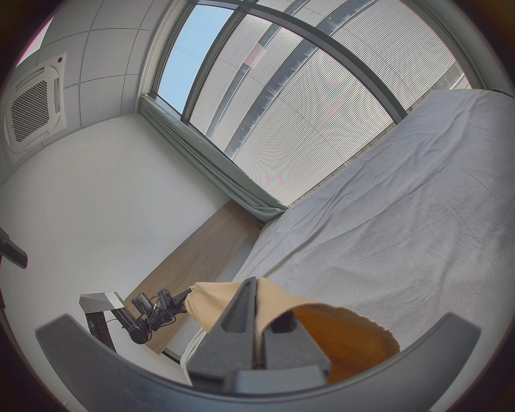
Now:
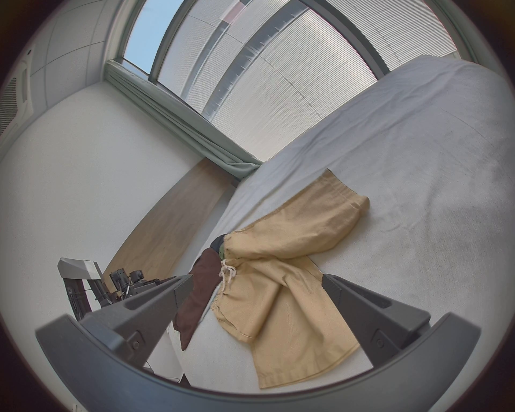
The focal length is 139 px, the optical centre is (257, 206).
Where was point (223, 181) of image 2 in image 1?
[248, 224]
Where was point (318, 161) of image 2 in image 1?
[347, 220]
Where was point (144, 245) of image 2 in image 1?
[168, 282]
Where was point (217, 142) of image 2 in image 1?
[244, 186]
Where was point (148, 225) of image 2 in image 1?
[174, 262]
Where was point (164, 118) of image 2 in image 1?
[195, 159]
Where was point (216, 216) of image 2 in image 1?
[240, 258]
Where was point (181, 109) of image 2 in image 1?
[212, 153]
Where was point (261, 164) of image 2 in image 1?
[286, 209]
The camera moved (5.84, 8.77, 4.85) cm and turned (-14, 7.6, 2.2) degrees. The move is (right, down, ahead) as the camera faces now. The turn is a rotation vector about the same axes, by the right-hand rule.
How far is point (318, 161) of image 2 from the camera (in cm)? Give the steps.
Same point in image 1: (347, 220)
Lens distortion: too large to triangulate
Depth ≈ 48.9 cm
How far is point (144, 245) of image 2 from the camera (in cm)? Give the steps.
Same point in image 1: (168, 282)
Lens distortion: too large to triangulate
Depth ≈ 76.6 cm
